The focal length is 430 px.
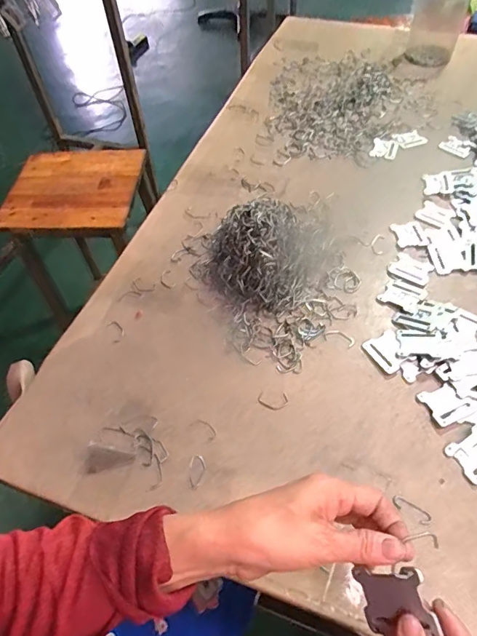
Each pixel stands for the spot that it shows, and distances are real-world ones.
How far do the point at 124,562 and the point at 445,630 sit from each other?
8.06 inches

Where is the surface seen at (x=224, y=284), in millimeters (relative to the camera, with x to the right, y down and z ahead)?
(-19, -46, 586)

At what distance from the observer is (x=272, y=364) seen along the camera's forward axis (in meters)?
0.522

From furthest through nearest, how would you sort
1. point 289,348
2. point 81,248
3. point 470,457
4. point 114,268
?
point 81,248 → point 114,268 → point 289,348 → point 470,457

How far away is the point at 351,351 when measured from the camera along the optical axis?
528 mm

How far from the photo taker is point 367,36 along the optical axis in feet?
3.418

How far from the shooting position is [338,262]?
611 mm

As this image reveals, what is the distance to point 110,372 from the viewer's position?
1.729 feet

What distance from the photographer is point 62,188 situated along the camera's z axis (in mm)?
1013

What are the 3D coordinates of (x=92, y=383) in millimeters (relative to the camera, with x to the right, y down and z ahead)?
(-175, 78, 519)

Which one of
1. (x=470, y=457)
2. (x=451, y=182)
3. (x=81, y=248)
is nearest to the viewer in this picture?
(x=470, y=457)

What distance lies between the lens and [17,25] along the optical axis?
44.14 inches

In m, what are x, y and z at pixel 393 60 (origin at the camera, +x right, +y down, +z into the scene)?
(0.344, -0.569, 0.956)

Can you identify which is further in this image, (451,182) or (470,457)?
(451,182)

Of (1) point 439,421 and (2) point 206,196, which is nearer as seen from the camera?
(1) point 439,421

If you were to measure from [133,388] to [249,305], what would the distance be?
181 mm

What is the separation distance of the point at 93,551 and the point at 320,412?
277mm

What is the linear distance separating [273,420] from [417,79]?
823 millimetres

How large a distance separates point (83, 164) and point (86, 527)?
3.140 ft

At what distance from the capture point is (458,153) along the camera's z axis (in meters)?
0.750

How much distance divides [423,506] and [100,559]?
0.305 metres

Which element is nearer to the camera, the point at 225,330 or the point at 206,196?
the point at 225,330

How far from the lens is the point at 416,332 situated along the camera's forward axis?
1.743ft
